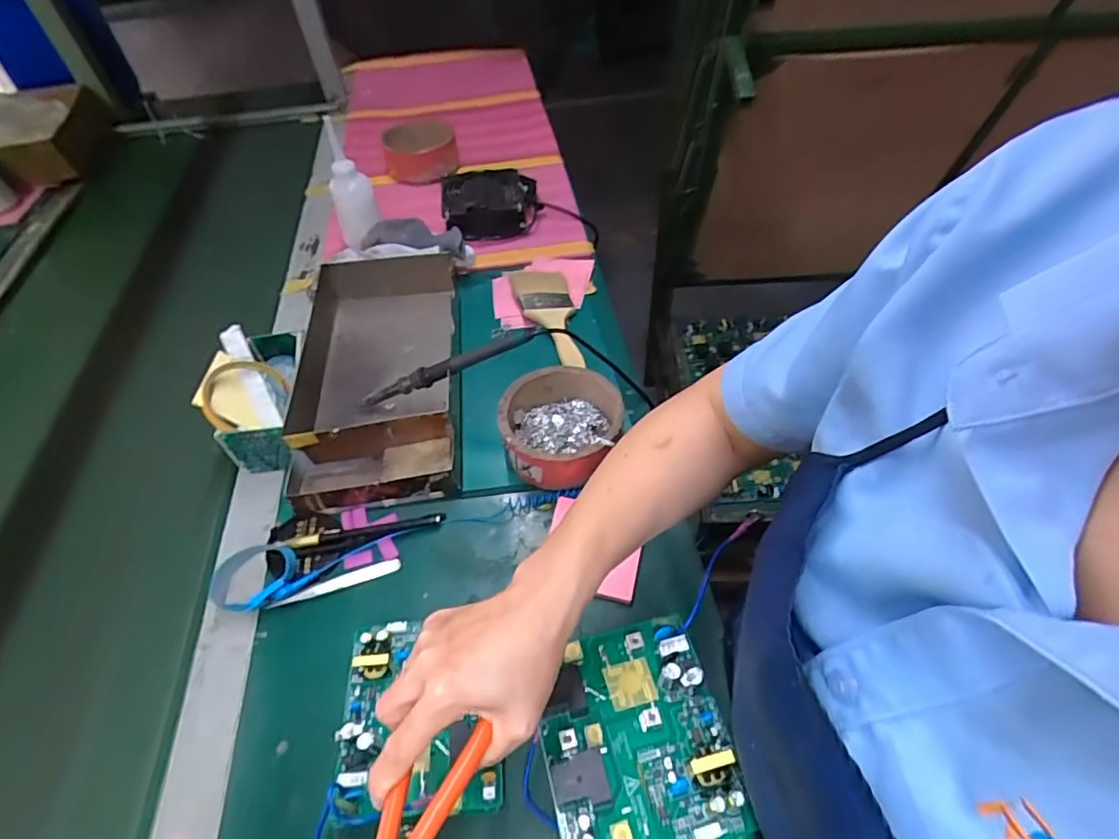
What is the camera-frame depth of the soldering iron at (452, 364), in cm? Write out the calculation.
Opposite edges: (362, 402), (541, 329)
True size parallel to the image plane: about 20.2 cm
Size in pixels = sqrt((541 - 362)^2 + (402 - 329)^2) = 193 px
Focal length: about 570 px
Depth = focal length * true size / size in pixels = 570 * 20.2 / 193 = 59.7 cm
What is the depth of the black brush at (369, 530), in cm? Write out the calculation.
Opposite edges: (272, 542), (445, 517)
True size parallel to the image plane: about 16.5 cm
Size in pixels = sqrt((445 - 272)^2 + (542 - 517)^2) = 175 px
Depth = focal length * true size / size in pixels = 570 * 16.5 / 175 = 53.7 cm
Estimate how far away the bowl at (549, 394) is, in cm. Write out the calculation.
Opposite edges: (497, 421), (623, 421)
True size parallel to the image plane: about 13.0 cm
Size in pixels = 623 - 497 = 126 px
Depth = focal length * true size / size in pixels = 570 * 13.0 / 126 = 58.8 cm
